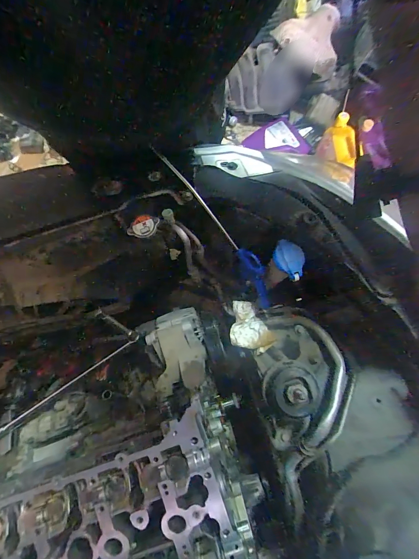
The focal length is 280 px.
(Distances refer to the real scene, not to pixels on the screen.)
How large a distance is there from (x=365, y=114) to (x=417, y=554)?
52.83 inches

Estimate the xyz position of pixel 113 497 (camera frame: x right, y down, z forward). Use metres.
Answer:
(-0.141, 0.321, 0.417)

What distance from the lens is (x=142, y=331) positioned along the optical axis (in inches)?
25.05

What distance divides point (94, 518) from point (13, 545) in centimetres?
12.5

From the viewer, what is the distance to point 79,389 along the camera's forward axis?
660 mm

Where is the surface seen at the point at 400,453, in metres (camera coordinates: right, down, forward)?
(0.307, 0.279, 0.455)

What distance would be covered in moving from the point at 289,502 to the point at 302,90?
1636 millimetres

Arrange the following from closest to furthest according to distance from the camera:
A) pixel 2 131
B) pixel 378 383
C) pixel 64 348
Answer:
pixel 378 383 < pixel 64 348 < pixel 2 131

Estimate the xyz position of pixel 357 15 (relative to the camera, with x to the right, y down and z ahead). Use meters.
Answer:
(0.666, -1.184, 1.271)

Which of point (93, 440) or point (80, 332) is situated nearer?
point (93, 440)

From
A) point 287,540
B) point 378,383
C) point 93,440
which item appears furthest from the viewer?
point 93,440

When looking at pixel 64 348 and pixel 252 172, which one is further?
pixel 64 348

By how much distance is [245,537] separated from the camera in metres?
0.48

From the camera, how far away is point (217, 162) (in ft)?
1.73

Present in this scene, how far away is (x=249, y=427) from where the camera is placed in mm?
648

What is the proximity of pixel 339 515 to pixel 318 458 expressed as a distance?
0.08 m

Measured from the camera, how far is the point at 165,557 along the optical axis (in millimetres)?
425

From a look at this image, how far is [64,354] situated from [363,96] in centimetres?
147.0

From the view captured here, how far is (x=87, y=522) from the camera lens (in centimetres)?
40.9

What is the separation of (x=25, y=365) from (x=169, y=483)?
0.49 metres

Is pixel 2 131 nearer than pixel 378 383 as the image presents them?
No

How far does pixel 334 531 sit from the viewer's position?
44.7 centimetres

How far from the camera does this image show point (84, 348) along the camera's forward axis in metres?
0.69
